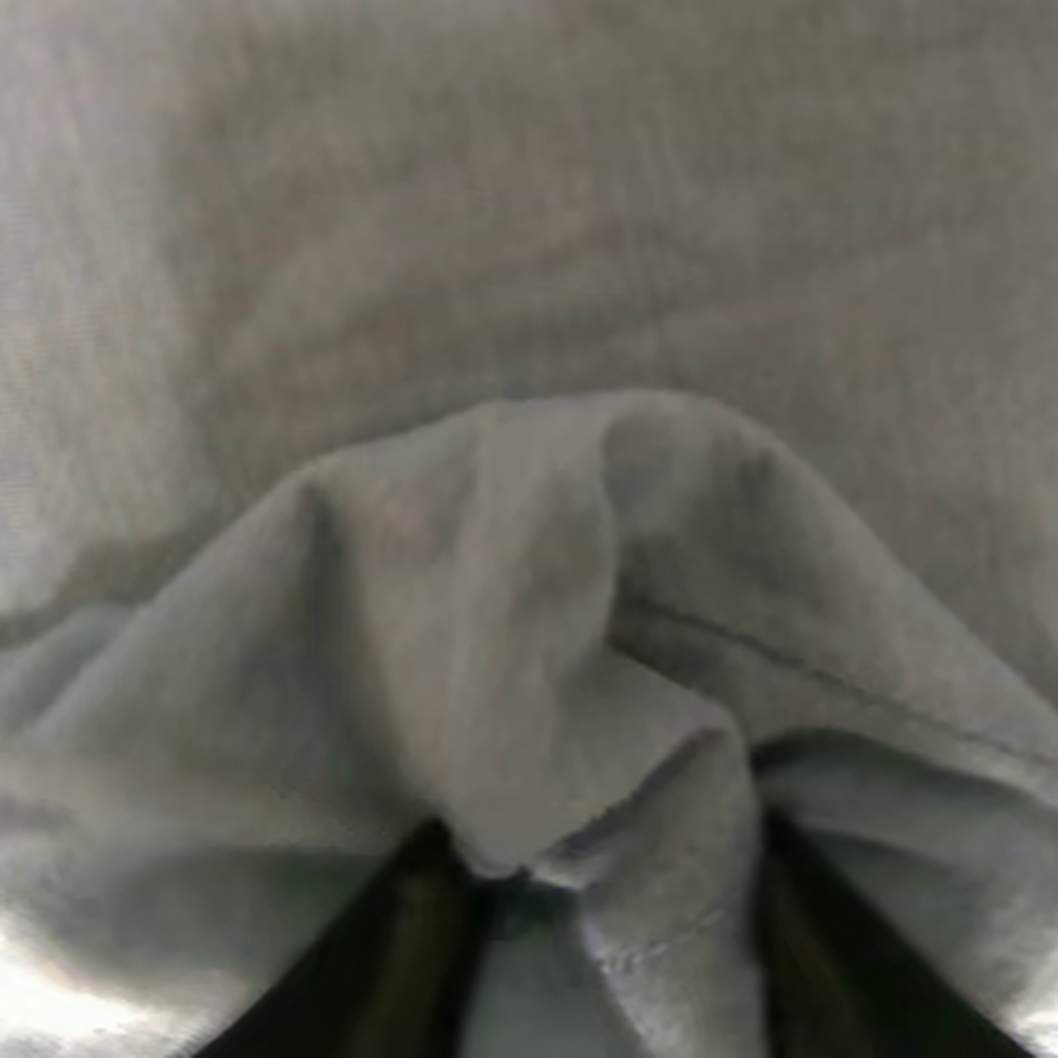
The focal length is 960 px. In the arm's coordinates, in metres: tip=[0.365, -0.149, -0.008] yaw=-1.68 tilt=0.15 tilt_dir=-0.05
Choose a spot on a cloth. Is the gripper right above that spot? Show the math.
Cloth: pixel (553, 630)
Spot straight below the gripper: (595, 868)
Offset right in the picture ≈ -0.004 m
Offset up in the picture ≈ 0.028 m
Picture right, in the arm's axes = (cos(yaw), sin(yaw)) = (cos(-1.68), sin(-1.68)) = (-0.109, -0.994)
Picture up, in the arm's axes = (-sin(yaw), cos(yaw)) = (0.994, -0.109)
Move = offset right · picture right + offset up · picture up = -0.004 · (-0.109, -0.994) + 0.028 · (0.994, -0.109) = (0.028, 0.001) m
Goal = tip + move = (0.365, -0.149) + (0.028, 0.001) = (0.393, -0.148) m
Length of the move = √(0.028² + 0.001²) = 0.028 m
Lined up (within 0.02 m)? 0.028 ≥ 0.02, so no
